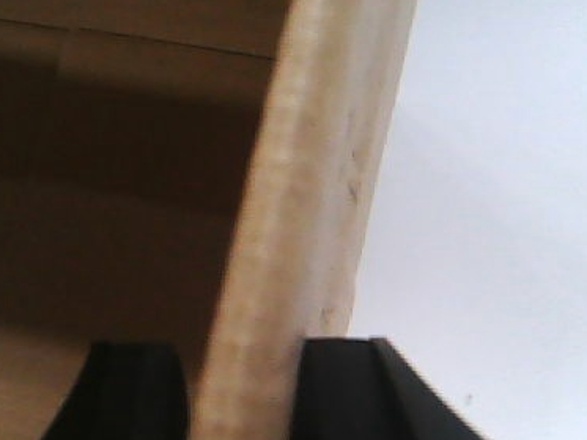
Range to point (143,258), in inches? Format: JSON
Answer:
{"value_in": 13.7}
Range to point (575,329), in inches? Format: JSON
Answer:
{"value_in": 13.6}
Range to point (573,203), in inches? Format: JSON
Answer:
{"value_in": 14.0}
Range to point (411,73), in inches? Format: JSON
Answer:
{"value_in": 14.7}
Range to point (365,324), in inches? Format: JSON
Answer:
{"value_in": 13.8}
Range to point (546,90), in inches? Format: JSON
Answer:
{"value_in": 14.5}
